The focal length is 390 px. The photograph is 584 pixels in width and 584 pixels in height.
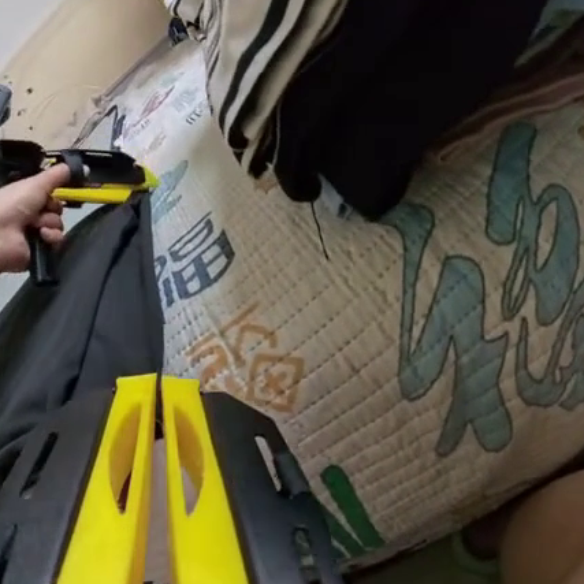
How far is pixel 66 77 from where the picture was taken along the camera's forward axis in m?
2.903

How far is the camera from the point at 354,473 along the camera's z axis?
33.9cm

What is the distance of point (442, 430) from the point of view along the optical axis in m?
0.328

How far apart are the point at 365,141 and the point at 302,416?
216 mm

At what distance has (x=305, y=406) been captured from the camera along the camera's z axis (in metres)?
0.319

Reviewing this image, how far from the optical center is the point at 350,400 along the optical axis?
0.319 metres

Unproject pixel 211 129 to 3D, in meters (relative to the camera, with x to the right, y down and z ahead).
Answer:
(-0.134, -0.313, 0.715)

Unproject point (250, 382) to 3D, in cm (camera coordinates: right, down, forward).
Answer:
(-3.4, 7.6, 32.5)

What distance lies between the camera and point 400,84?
25.6 cm

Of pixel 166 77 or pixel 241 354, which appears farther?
pixel 166 77

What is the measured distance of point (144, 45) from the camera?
3.031 m

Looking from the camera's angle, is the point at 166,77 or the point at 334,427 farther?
the point at 166,77

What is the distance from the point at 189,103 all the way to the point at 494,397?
0.973 m

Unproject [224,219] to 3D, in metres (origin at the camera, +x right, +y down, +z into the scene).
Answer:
(-0.076, -0.088, 0.465)

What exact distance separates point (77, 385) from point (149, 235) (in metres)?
0.259

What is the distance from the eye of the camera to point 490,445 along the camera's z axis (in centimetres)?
33.5

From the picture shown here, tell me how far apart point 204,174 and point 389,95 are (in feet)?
1.284

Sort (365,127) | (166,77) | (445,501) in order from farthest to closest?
1. (166,77)
2. (445,501)
3. (365,127)

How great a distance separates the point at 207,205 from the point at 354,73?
1.007ft

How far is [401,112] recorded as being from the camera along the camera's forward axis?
259mm

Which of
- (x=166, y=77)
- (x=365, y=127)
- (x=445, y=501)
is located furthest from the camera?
(x=166, y=77)

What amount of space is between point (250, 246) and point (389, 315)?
159 millimetres

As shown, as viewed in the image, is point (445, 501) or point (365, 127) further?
point (445, 501)
